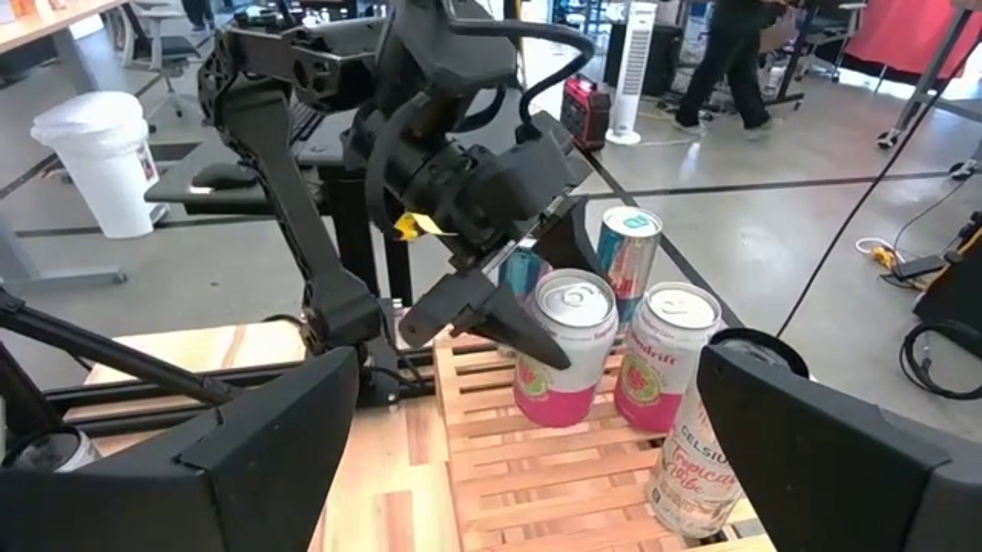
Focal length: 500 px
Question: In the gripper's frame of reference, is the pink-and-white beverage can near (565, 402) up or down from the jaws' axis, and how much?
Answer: down by 6.3 inches

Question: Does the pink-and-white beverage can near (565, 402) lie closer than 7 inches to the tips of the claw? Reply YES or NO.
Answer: NO

